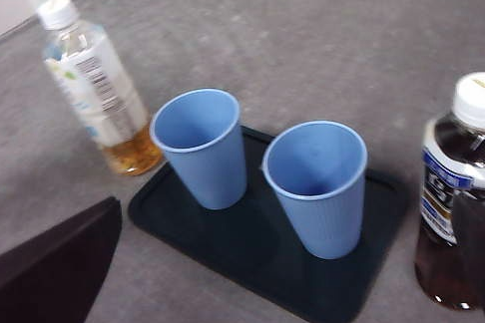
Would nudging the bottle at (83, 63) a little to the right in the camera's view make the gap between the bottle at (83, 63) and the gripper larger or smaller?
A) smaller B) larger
A) smaller
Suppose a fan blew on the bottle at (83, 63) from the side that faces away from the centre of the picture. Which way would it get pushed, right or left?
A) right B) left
A) right
